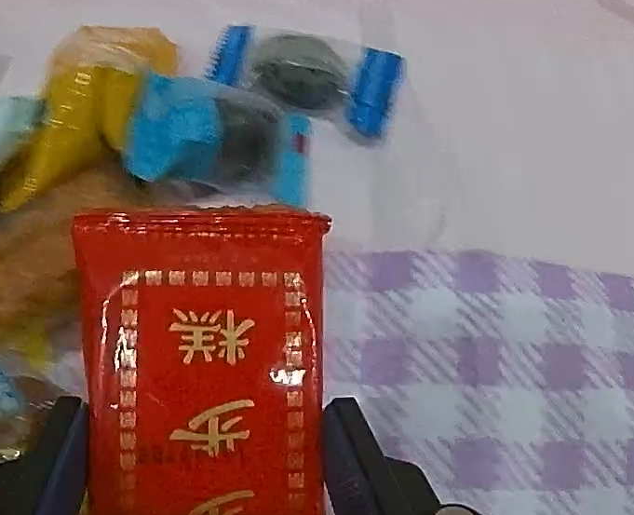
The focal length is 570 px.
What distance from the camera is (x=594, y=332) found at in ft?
0.52

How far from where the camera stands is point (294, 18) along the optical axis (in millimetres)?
220

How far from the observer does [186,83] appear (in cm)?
17.1

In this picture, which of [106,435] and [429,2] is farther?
[429,2]

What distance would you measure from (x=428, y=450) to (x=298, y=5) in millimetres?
179

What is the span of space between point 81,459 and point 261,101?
0.12 meters

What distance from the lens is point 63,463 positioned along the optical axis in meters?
0.08

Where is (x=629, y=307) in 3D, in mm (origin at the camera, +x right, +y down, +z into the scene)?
(100, 15, 163)

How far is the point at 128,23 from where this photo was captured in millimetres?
217

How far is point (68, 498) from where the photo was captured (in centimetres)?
8.3

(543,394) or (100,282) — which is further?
(543,394)

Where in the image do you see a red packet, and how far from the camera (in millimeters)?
[203,422], 102 millimeters

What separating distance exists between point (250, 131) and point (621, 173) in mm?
134

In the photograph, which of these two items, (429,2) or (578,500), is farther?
(429,2)

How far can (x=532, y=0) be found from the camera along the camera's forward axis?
0.24m

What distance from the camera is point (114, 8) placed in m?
0.22

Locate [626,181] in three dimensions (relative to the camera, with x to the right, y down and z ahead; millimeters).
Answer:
(114, -27, 187)

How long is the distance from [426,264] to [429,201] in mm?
22
